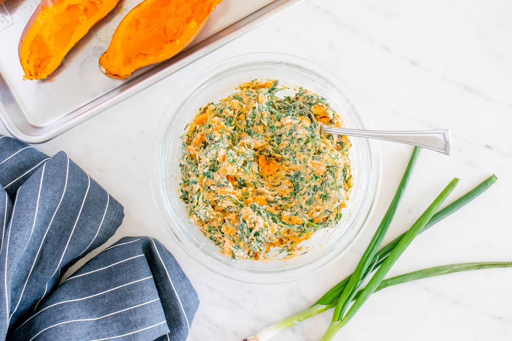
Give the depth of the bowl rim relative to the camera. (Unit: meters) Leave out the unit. 0.566
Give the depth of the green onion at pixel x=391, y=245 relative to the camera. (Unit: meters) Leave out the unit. 0.585
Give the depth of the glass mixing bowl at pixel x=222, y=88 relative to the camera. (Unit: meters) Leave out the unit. 0.581
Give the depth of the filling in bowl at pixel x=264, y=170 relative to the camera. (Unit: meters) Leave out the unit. 0.536
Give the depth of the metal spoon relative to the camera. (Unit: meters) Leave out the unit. 0.502
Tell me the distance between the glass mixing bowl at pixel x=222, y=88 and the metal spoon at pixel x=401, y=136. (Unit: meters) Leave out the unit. 0.189
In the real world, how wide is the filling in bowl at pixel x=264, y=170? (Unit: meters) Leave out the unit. 0.166
